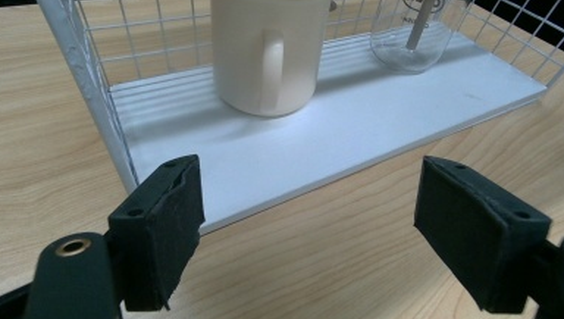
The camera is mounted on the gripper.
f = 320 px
[request] Where along the depth axis is the point at <150, 137>, counting from the camera?
[reply] Close to 22.5 centimetres.
[request] From the camera's point of view, is the point at <379, 233> or the point at <37, 18> farther away?
[reply] Farther: the point at <37, 18>
[request] How far apart, point to point, are the point at <379, 233> and the point at <200, 256>?
[reply] Around 11.7 centimetres, point to point.
